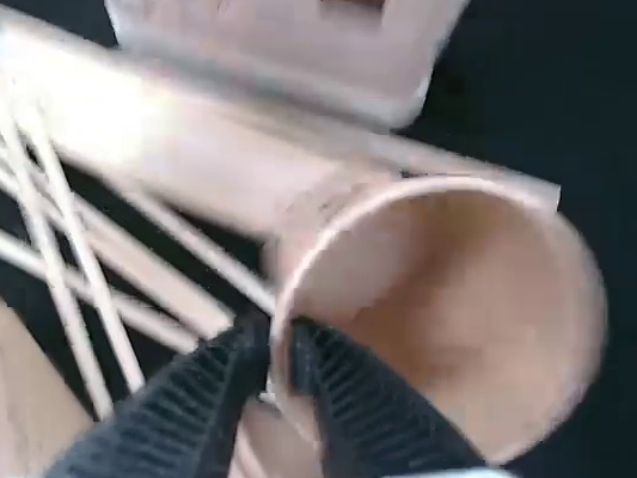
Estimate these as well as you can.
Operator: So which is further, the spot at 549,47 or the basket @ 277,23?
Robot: The spot at 549,47
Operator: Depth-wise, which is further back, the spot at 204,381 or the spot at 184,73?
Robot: The spot at 184,73
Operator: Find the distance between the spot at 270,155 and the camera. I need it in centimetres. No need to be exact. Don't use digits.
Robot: Twenty-one centimetres
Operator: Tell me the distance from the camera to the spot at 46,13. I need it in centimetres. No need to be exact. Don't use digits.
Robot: Twenty-two centimetres
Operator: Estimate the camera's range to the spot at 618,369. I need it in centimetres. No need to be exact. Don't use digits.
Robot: Twenty-one centimetres
